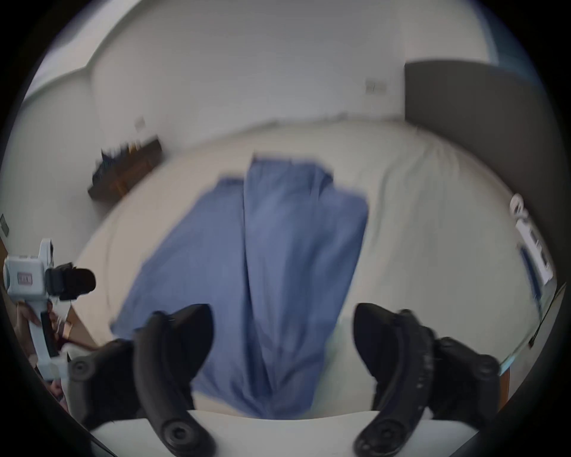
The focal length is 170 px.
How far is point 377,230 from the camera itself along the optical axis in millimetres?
266

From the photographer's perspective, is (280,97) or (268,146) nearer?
(268,146)

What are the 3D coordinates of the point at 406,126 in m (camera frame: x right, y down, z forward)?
(0.775, -0.656, 0.768)

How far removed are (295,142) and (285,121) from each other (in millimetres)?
670

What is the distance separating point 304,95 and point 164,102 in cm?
126.0

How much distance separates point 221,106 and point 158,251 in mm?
1317

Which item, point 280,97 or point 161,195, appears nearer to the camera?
point 161,195

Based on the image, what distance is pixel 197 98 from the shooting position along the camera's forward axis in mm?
1009

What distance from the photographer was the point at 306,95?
3.278 ft

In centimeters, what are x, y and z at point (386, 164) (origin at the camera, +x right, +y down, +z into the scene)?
(29.7, -18.9, 41.9)

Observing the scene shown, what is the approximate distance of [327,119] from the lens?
1003 millimetres

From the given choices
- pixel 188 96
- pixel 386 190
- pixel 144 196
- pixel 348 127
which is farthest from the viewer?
pixel 188 96

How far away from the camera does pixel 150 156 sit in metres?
1.189

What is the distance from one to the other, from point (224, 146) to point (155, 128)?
107.7 cm

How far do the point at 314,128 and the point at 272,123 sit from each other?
1.700 feet

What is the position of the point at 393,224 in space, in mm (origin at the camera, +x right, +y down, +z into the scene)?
(197, -8, 268)

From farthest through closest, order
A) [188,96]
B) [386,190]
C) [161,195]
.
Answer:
[188,96]
[161,195]
[386,190]

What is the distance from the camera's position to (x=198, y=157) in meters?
0.878

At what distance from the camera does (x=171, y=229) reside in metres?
0.376

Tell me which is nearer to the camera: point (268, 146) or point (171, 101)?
point (268, 146)

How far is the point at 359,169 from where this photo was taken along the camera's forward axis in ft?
1.361

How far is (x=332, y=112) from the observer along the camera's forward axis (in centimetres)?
107.2

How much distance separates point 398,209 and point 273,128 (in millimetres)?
1021
